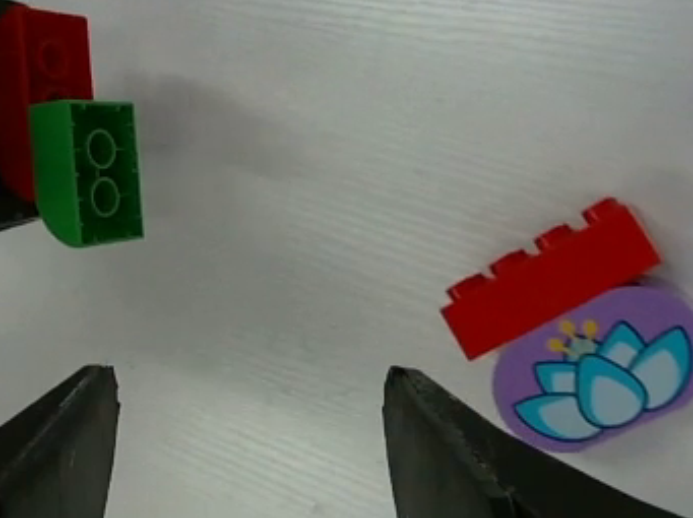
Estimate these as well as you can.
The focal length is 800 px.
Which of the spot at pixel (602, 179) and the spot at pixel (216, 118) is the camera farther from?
spot at pixel (216, 118)
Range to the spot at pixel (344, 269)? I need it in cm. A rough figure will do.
30
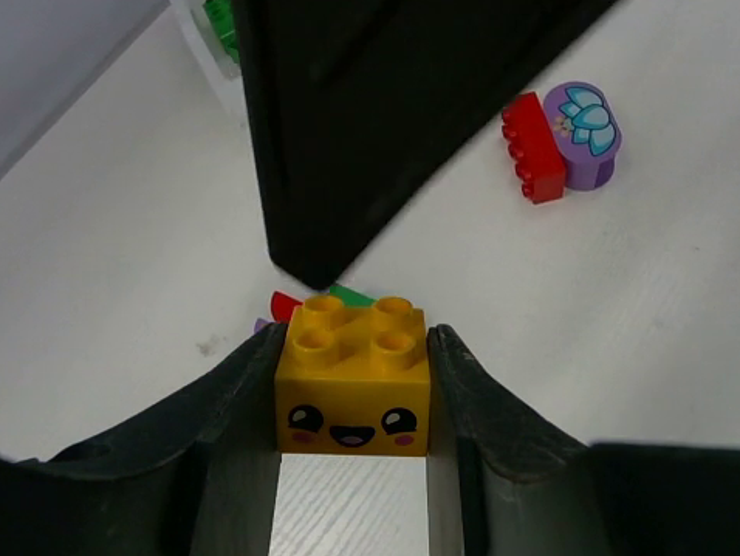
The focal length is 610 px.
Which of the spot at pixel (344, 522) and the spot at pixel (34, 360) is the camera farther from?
spot at pixel (34, 360)
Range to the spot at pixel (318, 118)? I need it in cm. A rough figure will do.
9
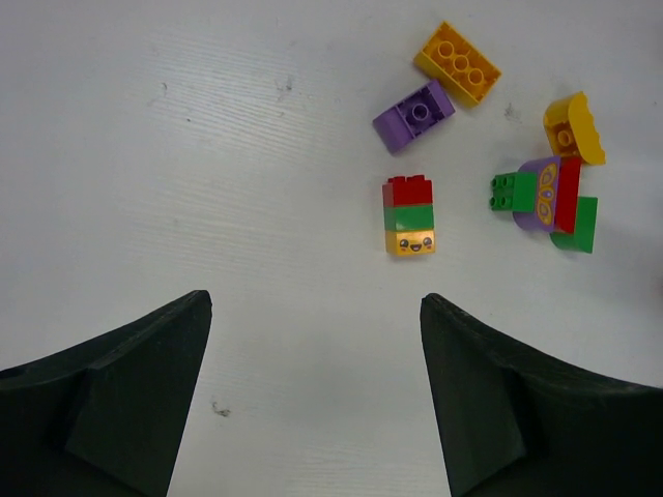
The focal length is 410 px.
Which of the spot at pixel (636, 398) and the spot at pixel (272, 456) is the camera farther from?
spot at pixel (272, 456)
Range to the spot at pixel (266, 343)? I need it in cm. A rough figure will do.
34
